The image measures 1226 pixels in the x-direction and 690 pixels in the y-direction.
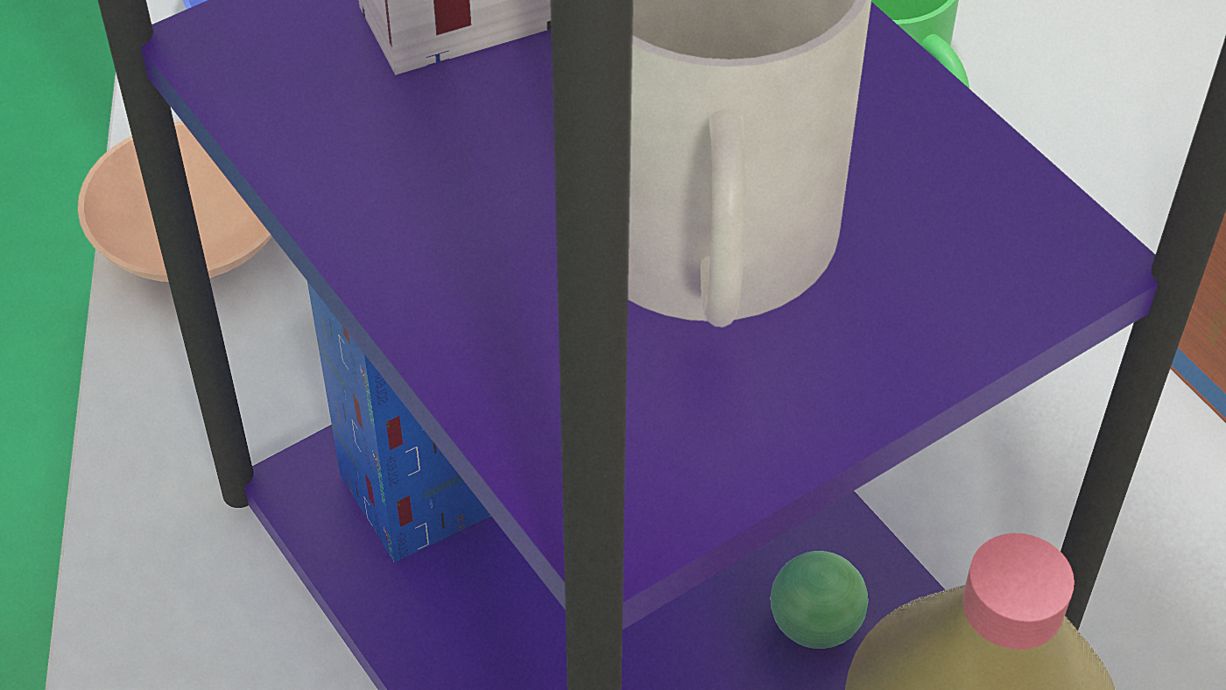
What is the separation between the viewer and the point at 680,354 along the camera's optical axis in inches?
26.43

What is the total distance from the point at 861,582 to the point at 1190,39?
45.5 centimetres

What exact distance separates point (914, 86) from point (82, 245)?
4.674ft

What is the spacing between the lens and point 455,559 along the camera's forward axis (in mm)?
955

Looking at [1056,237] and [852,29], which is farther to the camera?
[1056,237]

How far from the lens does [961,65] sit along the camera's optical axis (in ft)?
3.51

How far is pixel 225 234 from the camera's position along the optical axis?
1.09m

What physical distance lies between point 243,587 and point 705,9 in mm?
406

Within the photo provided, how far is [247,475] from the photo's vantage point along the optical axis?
3.200 feet

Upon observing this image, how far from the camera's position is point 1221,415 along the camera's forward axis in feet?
3.36

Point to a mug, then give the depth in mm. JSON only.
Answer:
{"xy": [732, 131], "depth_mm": 595}

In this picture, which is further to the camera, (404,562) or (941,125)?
(404,562)

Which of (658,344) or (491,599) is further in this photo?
(491,599)

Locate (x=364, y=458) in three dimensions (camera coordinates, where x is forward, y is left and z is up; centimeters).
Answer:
(91.6, 10.9, -5.0)

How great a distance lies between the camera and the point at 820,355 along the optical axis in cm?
67.1

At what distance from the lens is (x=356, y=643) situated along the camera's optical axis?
92.8cm

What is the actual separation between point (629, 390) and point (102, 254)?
1.545ft

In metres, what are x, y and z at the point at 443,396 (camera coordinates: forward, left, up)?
(0.660, 0.054, -0.016)
